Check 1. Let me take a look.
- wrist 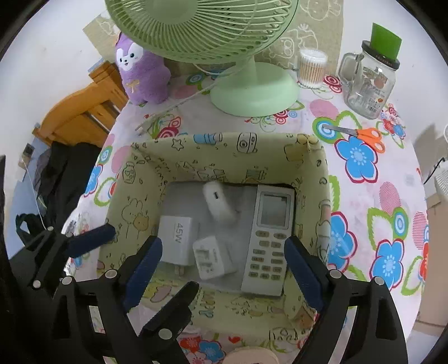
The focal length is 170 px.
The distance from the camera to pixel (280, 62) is 0.296 metres.
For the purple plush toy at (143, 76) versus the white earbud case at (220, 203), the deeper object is the purple plush toy.
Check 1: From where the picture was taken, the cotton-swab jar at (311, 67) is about 0.226 metres away.
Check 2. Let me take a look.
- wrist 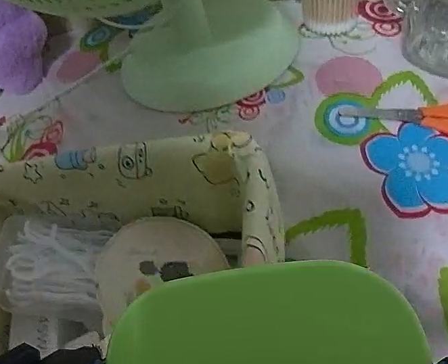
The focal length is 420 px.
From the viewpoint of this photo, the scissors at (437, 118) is 0.303 metres away.
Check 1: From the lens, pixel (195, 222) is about 0.200 metres away.
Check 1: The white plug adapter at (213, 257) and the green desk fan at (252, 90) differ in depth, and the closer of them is the white plug adapter.
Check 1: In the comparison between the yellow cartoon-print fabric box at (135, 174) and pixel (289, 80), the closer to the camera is the yellow cartoon-print fabric box at (135, 174).
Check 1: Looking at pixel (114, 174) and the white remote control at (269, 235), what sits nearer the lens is the white remote control at (269, 235).
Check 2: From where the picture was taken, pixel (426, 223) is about 0.255 metres away.
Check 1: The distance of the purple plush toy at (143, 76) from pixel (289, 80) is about 0.300 metres.
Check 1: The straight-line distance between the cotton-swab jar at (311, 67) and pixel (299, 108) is 0.094 metres.
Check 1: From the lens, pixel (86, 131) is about 0.588 metres away.
